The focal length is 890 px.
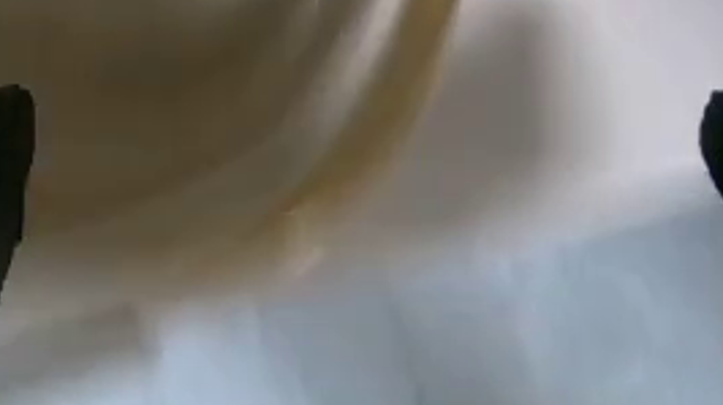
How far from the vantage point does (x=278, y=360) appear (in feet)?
2.086

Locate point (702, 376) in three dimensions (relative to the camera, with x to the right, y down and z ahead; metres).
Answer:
(0.211, 0.107, 0.575)

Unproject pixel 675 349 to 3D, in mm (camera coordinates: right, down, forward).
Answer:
(196, 91, 579)

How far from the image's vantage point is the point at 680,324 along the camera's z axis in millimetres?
579

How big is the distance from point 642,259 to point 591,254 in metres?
0.032

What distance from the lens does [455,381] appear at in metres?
0.609

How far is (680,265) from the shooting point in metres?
0.580

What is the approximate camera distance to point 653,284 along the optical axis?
583mm

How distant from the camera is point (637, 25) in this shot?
19.5cm

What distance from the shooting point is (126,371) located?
66.1 centimetres

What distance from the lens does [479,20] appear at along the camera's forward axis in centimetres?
20.2

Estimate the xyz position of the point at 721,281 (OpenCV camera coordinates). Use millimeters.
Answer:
(224, 48, 575)

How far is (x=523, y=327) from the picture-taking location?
1.968ft
